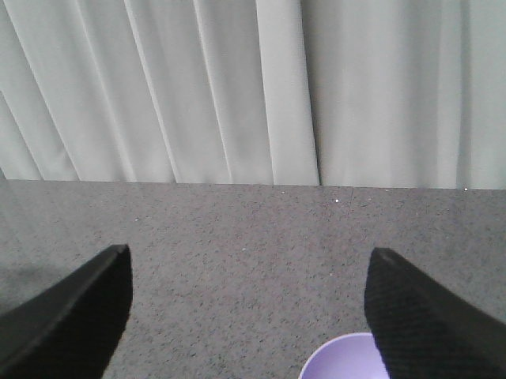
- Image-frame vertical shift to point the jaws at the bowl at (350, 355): down
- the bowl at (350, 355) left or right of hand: right
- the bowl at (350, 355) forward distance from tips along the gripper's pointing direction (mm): 204
